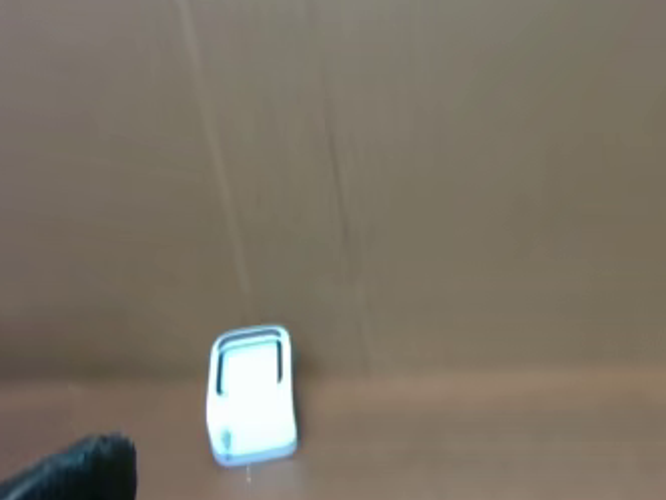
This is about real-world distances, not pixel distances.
need distance point 570,294 to point 165,71
Answer in a sentence. -> The estimated distance from point 165,71 to point 570,294 is 52.4 cm.
Estimate depth: point 536,422. Answer in a sentence. -> Point 536,422 lies at roughly 68.5 cm from the camera.
How far back from the lens is point 570,294? Answer in a sentence. -> The depth of point 570,294 is 73.7 cm.
Estimate how far from the lens point 249,334 is. Answer in a sentence. -> From where the picture was taken, point 249,334 is about 79.4 cm away.
